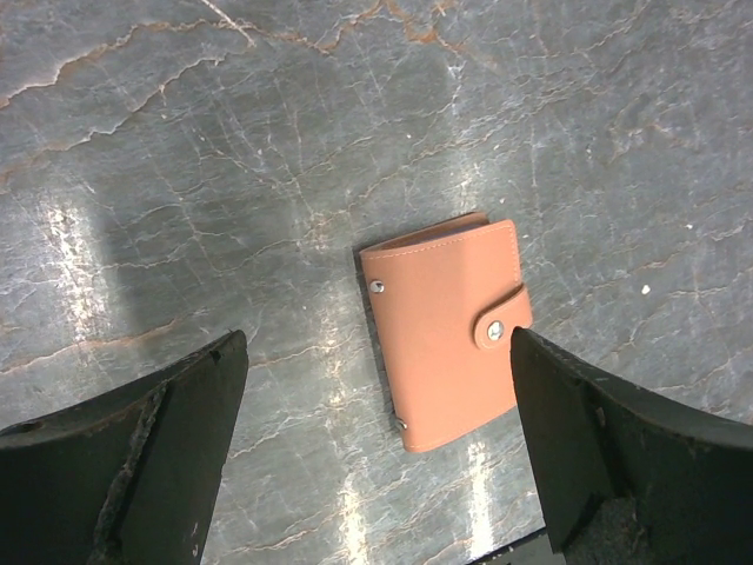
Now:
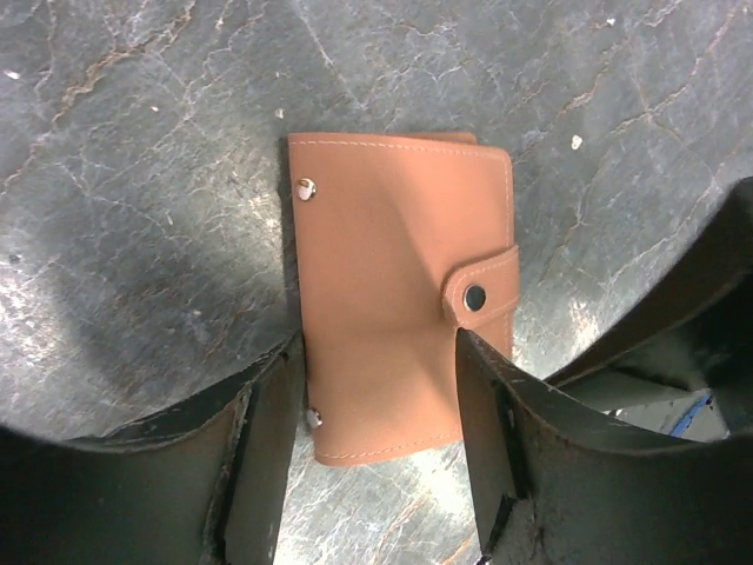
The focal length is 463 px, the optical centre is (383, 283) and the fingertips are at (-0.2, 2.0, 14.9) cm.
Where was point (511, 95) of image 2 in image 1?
[618, 243]
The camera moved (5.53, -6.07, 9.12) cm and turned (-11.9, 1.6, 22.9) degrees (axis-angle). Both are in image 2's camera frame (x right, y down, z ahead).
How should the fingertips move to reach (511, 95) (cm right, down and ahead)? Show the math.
Same point in image 1: (618, 243)
Lens distortion: small
Without the rotation = (618, 243) rotated by (11.9, -1.6, -22.9) degrees = (561, 55)
Shift in x = 561 - 511 = 50 px
Pixels from centre = 561 - 383 = 178 px
Depth = (focal length * move right - pixels from centre * move ahead) / shift = (463 * 5.53 - 178 * 9.12) / 50 = (2560.39 - 1623.36) / 50 = 937.03 / 50 = 18.7 cm
Right of the camera = (x - centre x) * depth / focal length = (511 - 383) * 18.7 / 463 = 5.2 cm
Down from the camera = (y - centre y) * depth / focal length = (95 - 283) * 18.7 / 463 = -7.6 cm
Offset = (right, down, depth) - fingertips = (5.2, -7.6, 18.7) - (-0.2, 2.0, 14.9) = (5.4, -9.6, 3.8) cm
If I closed now, would that point be between the fingertips? no
